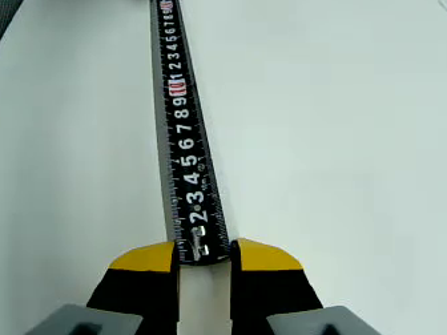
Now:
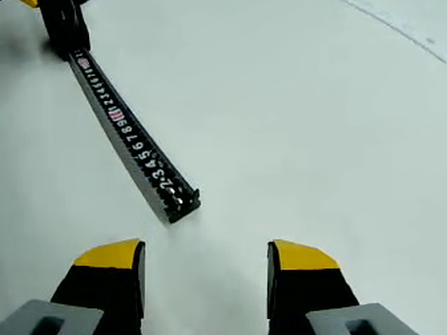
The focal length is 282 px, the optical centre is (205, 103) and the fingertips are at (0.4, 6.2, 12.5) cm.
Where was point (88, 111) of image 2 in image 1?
[148, 62]
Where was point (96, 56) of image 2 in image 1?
[183, 3]
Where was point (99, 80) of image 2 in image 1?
[175, 32]
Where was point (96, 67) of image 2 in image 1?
[178, 15]
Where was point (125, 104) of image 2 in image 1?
[193, 77]
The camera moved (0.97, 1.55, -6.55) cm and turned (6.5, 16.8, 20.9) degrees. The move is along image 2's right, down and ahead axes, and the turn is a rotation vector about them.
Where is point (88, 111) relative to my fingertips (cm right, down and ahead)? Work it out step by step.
Same point in image 1: (148, 62)
Lens distortion: too large to triangulate
Depth by eye ≈ 24.5 cm
Right of the camera ≈ -10.8 cm
Down from the camera ≈ 0.7 cm
Offset = (right, down, depth) - fingertips = (-10.8, 0.7, 24.5) - (0.4, 6.2, 12.5) = (-11.2, -5.5, 12.0) cm
Would closing now pinch that exact spot? no
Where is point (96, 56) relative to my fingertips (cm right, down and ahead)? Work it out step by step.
Same point in image 1: (183, 3)
Lens distortion: too large to triangulate
Depth by eye ≈ 30.1 cm
Right of the camera ≈ -12.4 cm
Down from the camera ≈ -5.4 cm
Offset = (right, down, depth) - fingertips = (-12.4, -5.4, 30.1) - (0.4, 6.2, 12.5) = (-12.8, -11.6, 17.6) cm
Would closing now pinch that exact spot? no
